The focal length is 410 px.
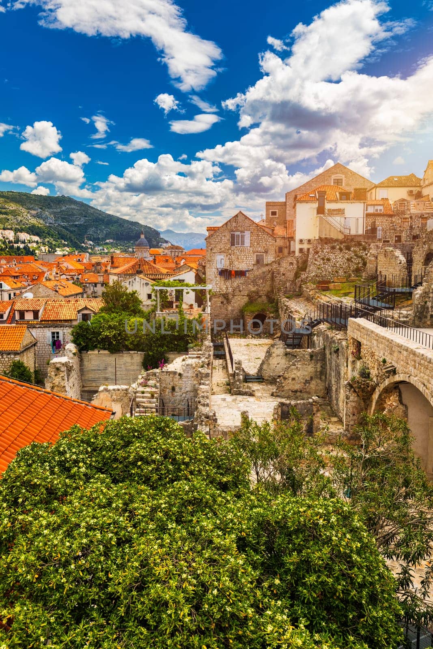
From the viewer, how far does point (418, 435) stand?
10539 millimetres

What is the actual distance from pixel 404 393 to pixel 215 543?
27.7 ft

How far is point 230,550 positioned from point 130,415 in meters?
9.45

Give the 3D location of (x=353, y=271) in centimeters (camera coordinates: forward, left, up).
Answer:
(3203, -1078, 421)

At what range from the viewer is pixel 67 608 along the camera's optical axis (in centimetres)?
357

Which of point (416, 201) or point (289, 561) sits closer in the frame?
point (289, 561)

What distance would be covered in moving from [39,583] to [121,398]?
1209 cm

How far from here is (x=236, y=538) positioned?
4.40 metres

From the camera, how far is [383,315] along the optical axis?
1636 centimetres

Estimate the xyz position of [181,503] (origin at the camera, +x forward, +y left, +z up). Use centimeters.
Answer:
(488, 42, -215)

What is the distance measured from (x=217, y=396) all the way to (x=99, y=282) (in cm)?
5626

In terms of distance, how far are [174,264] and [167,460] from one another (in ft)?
196

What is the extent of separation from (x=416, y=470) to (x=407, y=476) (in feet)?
0.74

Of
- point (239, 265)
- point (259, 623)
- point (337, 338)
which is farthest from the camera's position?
point (239, 265)

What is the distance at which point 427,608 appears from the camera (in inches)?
209

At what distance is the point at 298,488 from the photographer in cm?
670

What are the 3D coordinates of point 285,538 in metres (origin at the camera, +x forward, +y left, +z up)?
(4.48, -0.76, -2.37)

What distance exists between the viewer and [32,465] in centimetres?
546

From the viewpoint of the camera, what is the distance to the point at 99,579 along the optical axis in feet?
12.3

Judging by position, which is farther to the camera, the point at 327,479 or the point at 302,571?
the point at 327,479

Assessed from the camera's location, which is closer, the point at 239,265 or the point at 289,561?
the point at 289,561

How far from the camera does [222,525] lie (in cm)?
454

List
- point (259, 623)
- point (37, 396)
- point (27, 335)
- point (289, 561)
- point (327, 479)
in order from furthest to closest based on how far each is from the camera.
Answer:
point (27, 335) > point (37, 396) > point (327, 479) > point (289, 561) > point (259, 623)
